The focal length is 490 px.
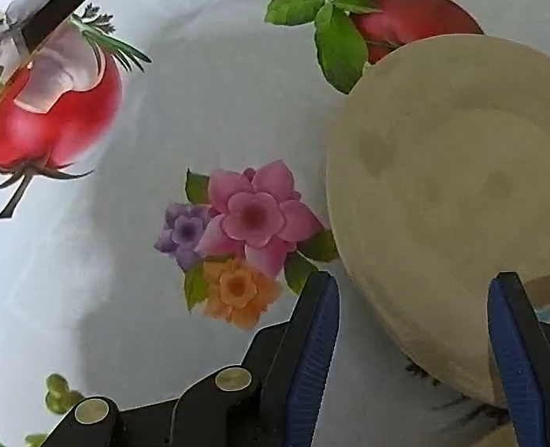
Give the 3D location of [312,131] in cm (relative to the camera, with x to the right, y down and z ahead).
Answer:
(1.3, -3.3, 17.3)

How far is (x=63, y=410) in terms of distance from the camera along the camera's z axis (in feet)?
0.427

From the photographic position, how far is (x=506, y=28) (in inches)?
8.14

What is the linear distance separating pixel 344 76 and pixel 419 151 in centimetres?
4.8

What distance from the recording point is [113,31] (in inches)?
7.12

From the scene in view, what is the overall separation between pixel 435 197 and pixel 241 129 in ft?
0.234

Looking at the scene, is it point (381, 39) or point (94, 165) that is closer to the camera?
point (94, 165)

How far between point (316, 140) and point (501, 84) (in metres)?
0.076

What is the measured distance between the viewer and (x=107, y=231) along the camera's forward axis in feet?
0.499

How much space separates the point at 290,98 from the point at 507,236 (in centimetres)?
9.3

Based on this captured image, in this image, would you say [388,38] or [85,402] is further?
[388,38]

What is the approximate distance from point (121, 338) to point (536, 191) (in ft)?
0.487

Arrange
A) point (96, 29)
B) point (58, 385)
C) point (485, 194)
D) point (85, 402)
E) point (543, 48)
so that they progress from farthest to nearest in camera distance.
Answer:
point (543, 48) > point (96, 29) > point (485, 194) > point (58, 385) > point (85, 402)

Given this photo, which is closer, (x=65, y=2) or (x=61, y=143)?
(x=61, y=143)

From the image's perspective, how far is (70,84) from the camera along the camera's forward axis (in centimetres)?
17.0

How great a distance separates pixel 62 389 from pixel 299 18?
0.548 feet

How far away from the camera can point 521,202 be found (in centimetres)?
15.4

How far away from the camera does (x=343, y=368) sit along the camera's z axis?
142 mm

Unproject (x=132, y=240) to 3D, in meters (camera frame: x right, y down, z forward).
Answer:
(-0.046, 0.006, 0.152)

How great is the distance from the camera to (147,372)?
13.7cm

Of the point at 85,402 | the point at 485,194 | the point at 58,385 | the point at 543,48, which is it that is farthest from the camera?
the point at 543,48

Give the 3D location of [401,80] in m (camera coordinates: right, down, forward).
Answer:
(0.044, -0.051, 0.163)

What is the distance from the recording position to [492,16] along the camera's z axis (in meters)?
0.209
